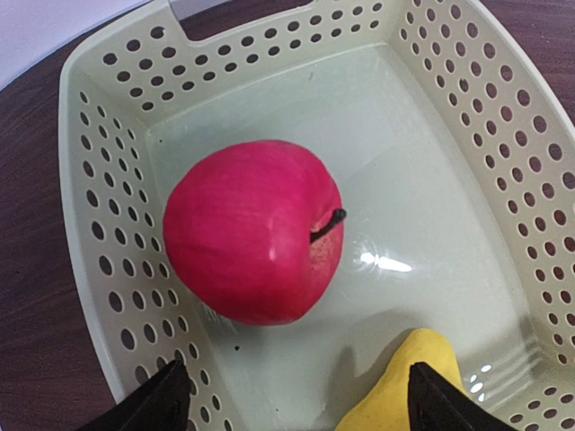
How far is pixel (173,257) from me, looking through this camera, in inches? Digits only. 4.3
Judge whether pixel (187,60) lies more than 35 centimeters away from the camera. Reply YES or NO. NO.
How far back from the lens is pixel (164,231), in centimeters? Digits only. 11.3
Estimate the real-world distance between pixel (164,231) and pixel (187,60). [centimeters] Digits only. 10.6
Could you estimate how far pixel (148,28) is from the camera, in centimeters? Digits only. 12.0
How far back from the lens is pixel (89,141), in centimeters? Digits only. 11.7
